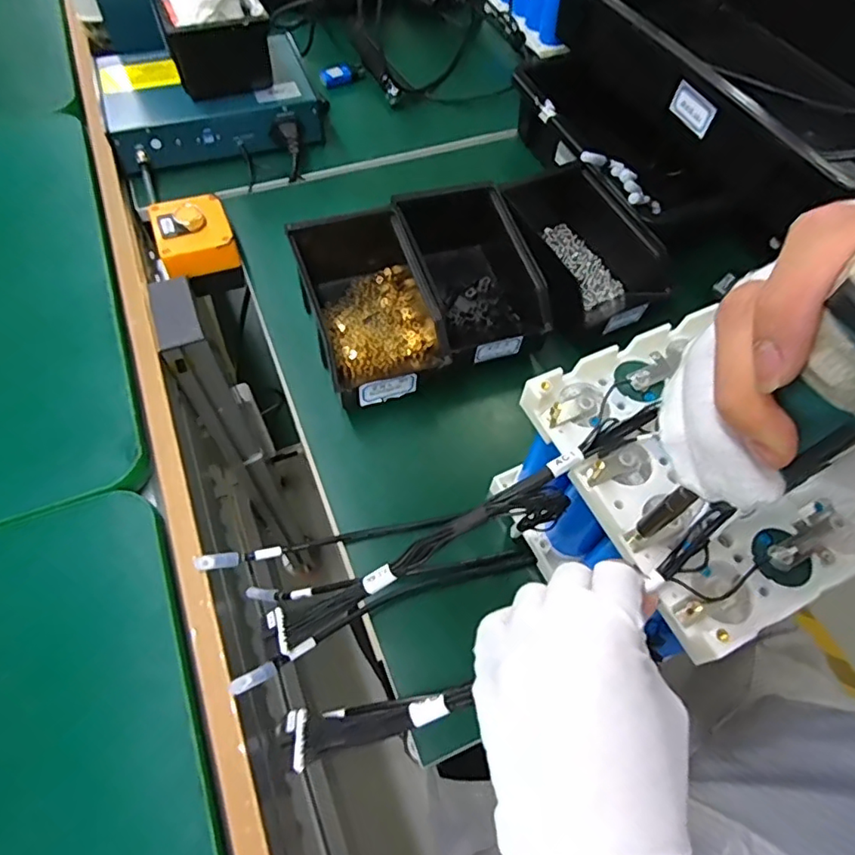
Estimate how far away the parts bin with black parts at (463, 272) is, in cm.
54.6
